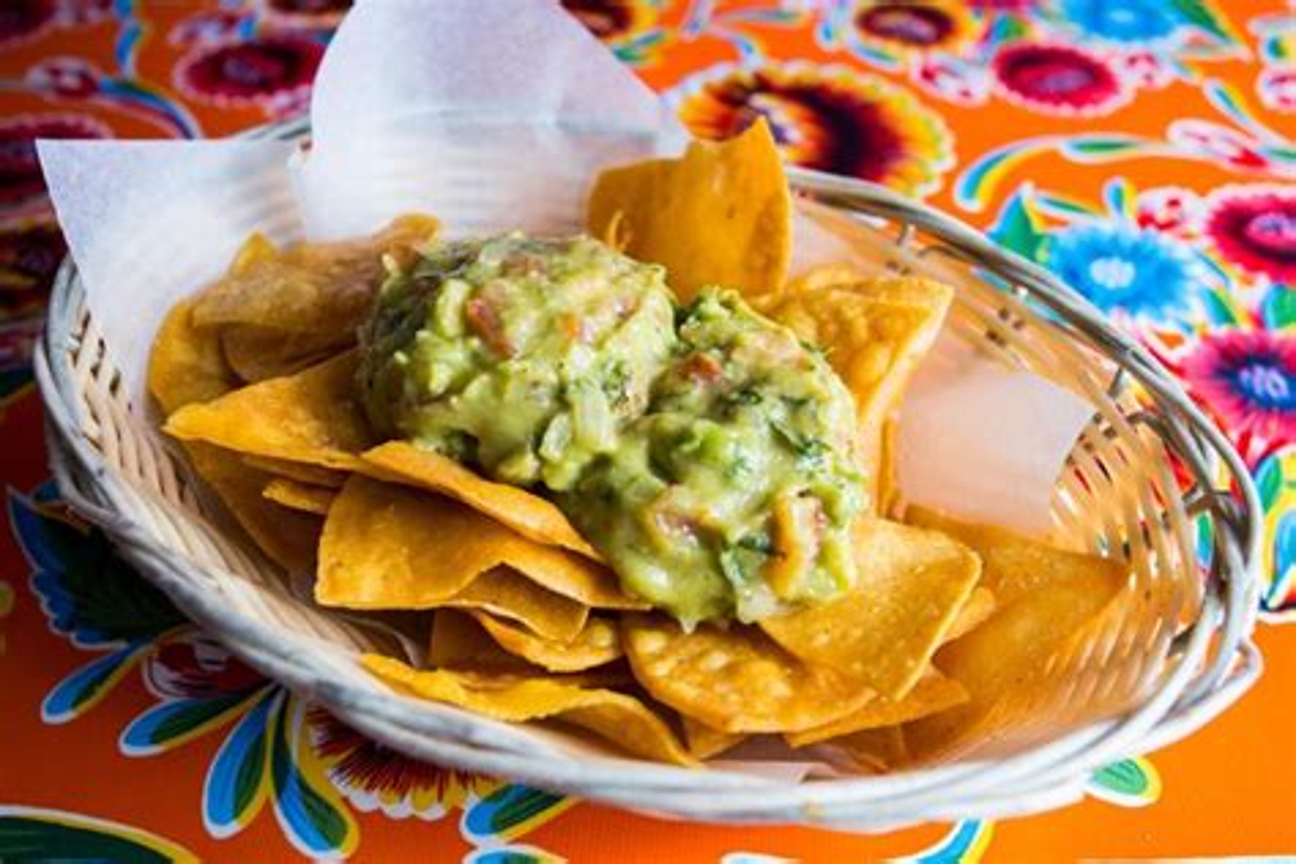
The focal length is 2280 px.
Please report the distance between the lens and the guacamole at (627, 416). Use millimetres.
Approximately 462 millimetres.
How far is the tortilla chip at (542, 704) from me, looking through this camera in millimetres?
Approximately 428 millimetres.
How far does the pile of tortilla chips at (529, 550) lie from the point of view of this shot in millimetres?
Approximately 443 millimetres.
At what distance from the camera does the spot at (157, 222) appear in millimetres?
Approximately 503 millimetres.
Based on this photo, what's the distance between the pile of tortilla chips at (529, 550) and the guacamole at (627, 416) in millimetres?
Approximately 37 millimetres.
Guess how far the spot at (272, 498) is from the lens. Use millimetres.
Approximately 471 millimetres.
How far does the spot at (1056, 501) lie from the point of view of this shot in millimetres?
Approximately 516 millimetres.
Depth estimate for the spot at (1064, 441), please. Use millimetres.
Approximately 502 millimetres.
